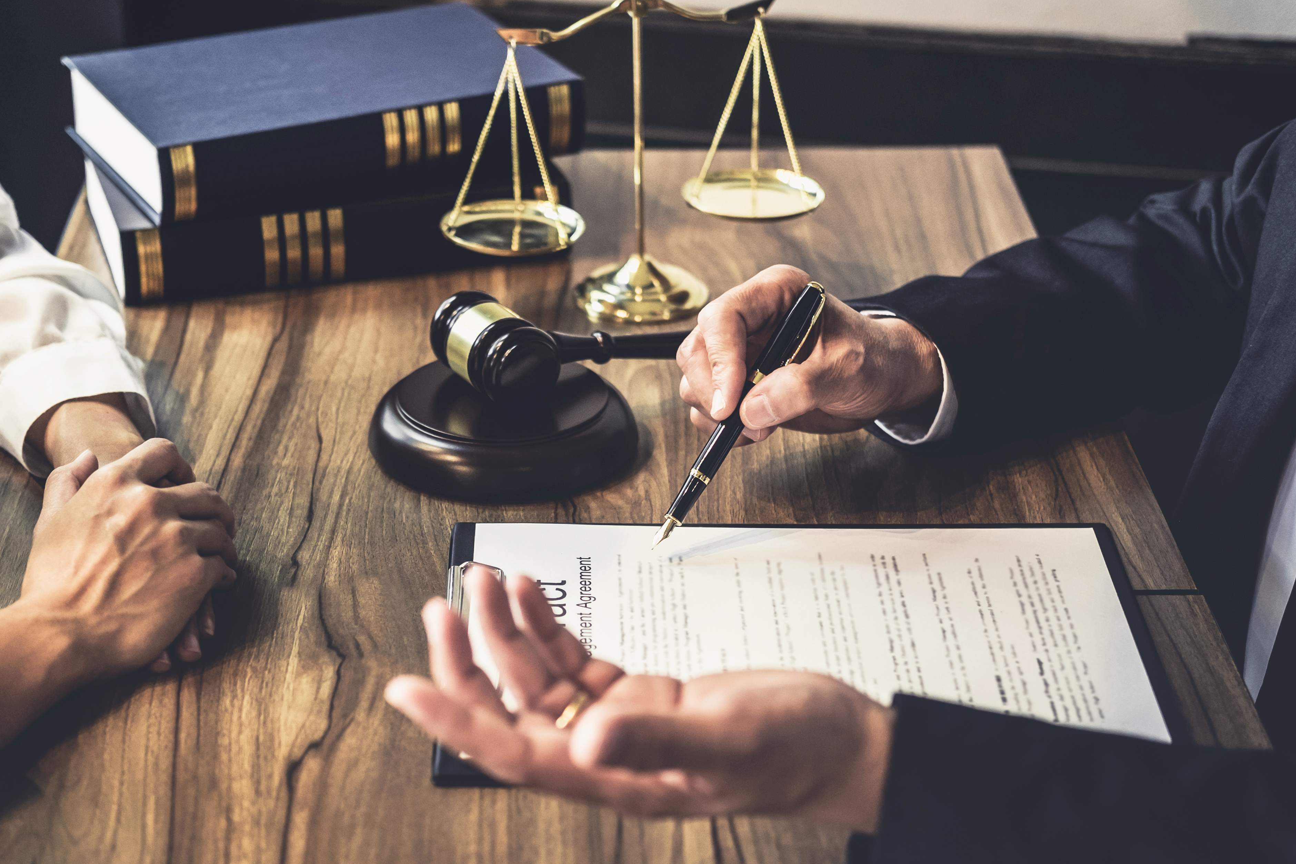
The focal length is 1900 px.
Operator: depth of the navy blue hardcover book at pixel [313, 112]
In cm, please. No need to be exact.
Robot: 106
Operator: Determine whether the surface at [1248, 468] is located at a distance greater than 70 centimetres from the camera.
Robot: yes
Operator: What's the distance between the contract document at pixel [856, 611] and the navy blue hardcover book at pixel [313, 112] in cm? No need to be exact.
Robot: 45
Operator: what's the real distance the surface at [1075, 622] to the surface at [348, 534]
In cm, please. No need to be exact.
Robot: 32
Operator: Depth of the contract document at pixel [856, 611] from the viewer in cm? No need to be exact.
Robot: 80
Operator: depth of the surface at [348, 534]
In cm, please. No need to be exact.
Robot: 87
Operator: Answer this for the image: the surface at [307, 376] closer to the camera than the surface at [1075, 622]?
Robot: no
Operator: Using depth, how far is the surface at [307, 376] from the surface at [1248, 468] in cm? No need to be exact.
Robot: 48
